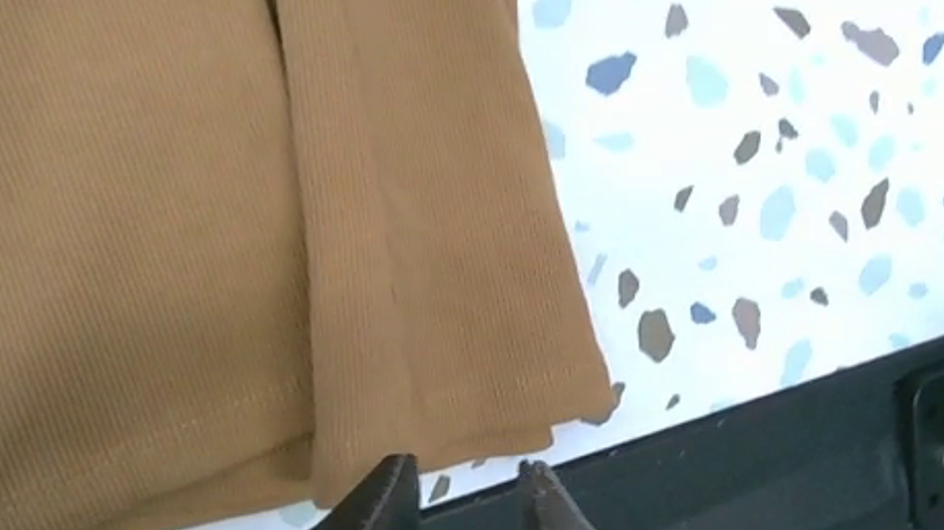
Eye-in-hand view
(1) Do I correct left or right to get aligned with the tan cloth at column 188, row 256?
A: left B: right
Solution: A
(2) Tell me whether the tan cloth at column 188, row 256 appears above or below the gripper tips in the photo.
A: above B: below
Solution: A
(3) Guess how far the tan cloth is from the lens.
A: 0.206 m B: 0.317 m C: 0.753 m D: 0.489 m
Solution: A
